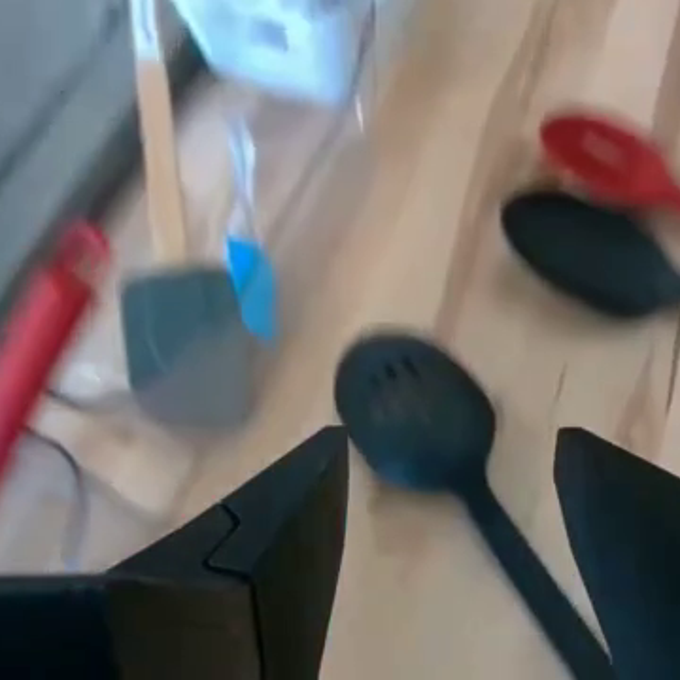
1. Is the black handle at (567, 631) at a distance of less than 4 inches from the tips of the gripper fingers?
no
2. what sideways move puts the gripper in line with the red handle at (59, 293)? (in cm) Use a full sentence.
To line the gripper up with the red handle at (59, 293), it needs to move 12.1 centimeters left.
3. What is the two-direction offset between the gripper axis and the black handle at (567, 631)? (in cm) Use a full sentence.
Aligning the claw with the black handle at (567, 631) in the gripper's frame takes 6.4 centimeters right and 15.5 centimeters down.
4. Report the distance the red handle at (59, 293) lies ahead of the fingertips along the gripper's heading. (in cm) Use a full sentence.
Along the gripper's pointing direction, the red handle at (59, 293) lies ahead of the fingertips by 9.5 centimeters.
